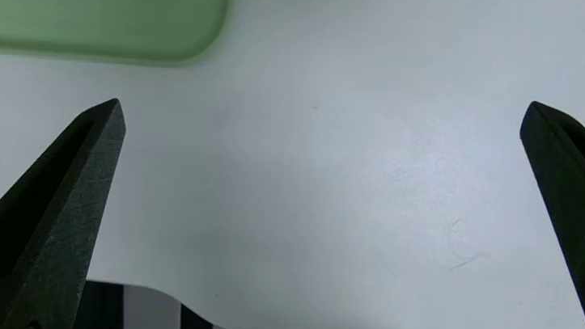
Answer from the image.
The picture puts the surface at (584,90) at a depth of 28.3cm.
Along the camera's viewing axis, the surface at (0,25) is 29.0cm out.
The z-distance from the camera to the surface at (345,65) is 28.7cm.
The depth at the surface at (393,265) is 31.8cm.
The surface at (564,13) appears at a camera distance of 27.3cm.
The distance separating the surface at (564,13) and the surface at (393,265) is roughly 16.7cm.
